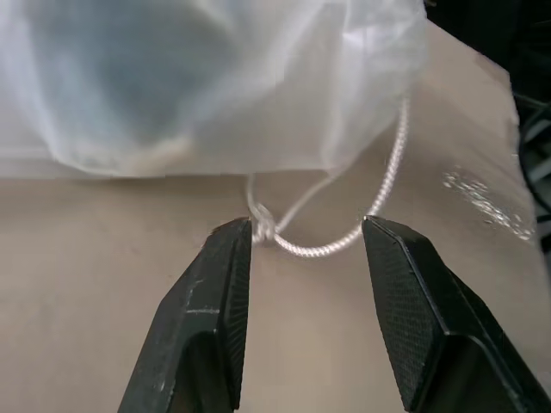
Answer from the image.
At what distance from the camera does pixel x=129, y=194 appear?
Around 0.137 m.

At what distance from the camera does pixel x=411, y=301 appear?
Around 0.069 m.

At what distance from the camera does pixel x=201, y=280 appear?
Around 0.069 m.

At what distance from the camera does pixel x=165, y=229 appear?
Around 0.134 m.

At what distance from the camera does pixel x=147, y=264 appear?
Around 0.123 m.

